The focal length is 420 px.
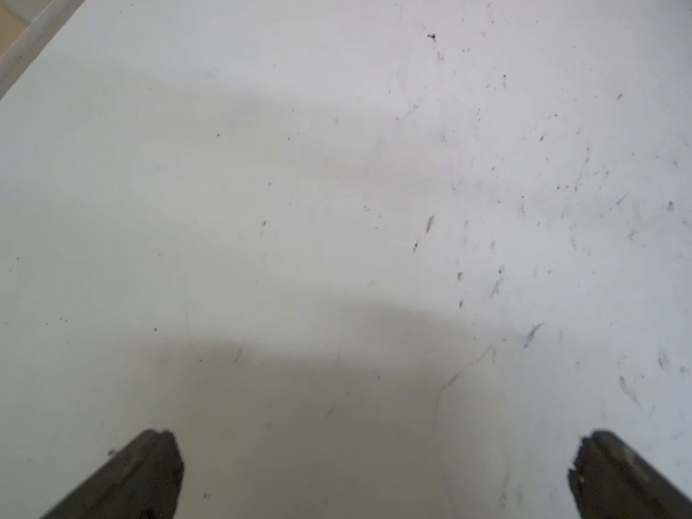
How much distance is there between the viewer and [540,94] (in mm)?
208

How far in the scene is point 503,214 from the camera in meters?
0.178

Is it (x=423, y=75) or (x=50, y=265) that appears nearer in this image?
(x=50, y=265)

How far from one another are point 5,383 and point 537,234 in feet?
0.662

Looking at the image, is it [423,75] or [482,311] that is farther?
[423,75]

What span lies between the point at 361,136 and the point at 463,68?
0.073m

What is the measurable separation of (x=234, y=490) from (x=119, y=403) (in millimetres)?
48

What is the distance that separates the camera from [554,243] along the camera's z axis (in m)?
0.172

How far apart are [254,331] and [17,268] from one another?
0.097 meters

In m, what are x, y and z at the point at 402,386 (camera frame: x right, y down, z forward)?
(0.020, 0.041, 0.150)

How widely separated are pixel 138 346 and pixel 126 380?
0.035 feet

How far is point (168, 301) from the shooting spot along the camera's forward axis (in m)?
0.166

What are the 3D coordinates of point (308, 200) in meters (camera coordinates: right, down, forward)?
(-0.016, -0.024, 0.183)

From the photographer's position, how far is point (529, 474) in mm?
138

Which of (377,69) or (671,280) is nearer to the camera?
(671,280)

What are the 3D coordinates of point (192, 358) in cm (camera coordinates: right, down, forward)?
(-5.3, 3.1, 15.7)

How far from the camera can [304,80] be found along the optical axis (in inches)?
8.47

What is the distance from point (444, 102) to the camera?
207mm

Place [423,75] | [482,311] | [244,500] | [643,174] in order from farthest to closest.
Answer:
[423,75] → [643,174] → [482,311] → [244,500]

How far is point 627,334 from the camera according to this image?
0.507ft

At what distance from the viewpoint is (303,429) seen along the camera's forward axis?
14.6cm

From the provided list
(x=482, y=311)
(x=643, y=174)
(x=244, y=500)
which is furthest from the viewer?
(x=643, y=174)

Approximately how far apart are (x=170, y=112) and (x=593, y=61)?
229mm
